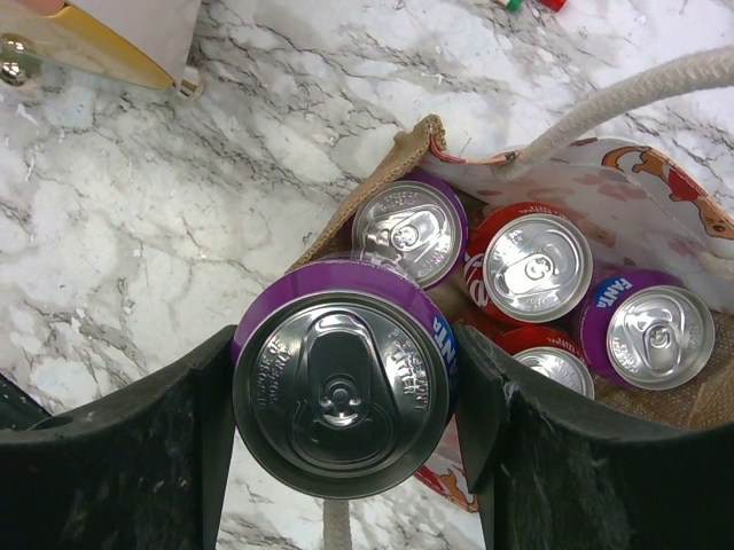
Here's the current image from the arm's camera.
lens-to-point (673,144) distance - 0.32 m
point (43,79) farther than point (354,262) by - 0.20 m
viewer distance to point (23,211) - 0.34 m
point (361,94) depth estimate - 0.32 m
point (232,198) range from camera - 0.33 m
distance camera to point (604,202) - 0.24 m
